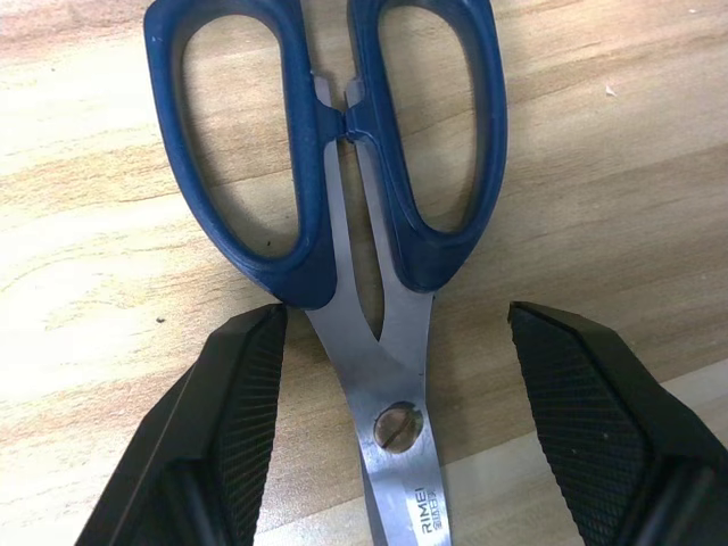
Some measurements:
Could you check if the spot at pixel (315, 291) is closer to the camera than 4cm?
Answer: No
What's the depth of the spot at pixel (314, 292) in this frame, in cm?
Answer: 10.0cm
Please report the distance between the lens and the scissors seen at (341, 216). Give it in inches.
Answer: 4.1in
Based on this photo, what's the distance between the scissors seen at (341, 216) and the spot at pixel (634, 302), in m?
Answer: 0.084m
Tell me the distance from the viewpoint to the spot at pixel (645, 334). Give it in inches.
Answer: 4.8in
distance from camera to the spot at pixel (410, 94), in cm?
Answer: 11.4cm
